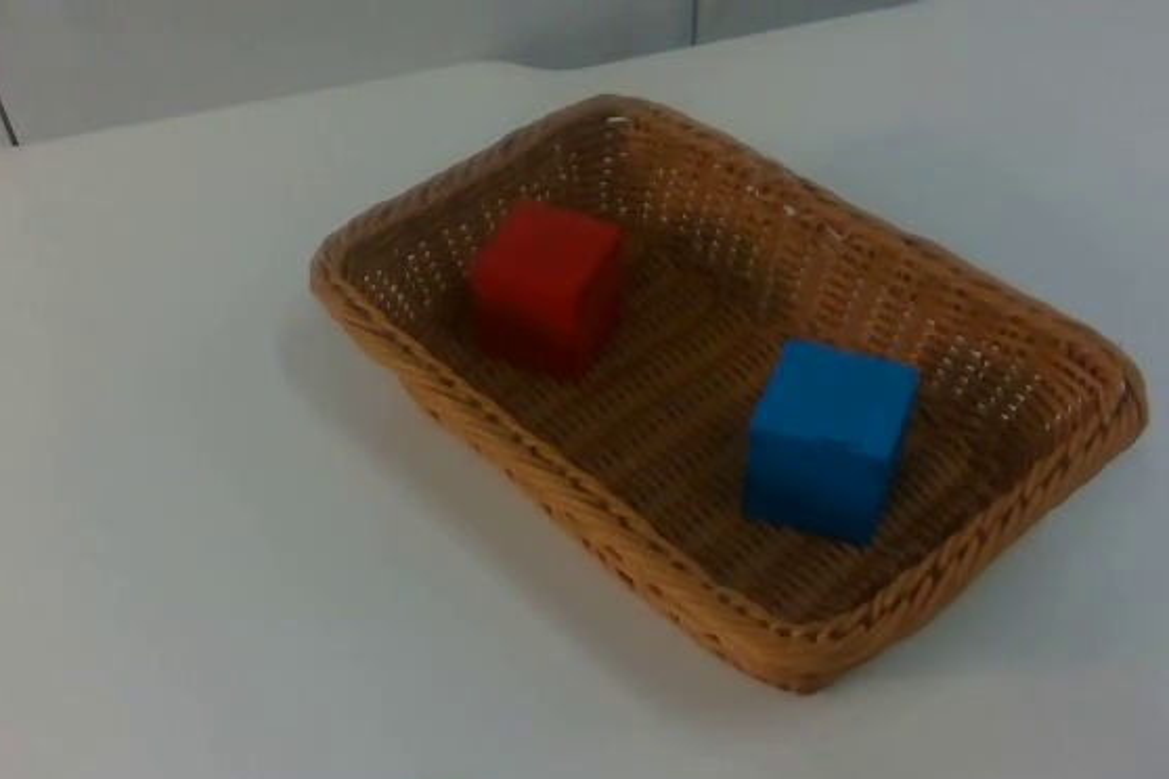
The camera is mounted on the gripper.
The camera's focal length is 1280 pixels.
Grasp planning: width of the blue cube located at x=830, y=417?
5.1cm

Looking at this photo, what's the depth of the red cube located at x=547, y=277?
52.5cm

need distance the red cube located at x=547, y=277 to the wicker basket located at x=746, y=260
10.4cm

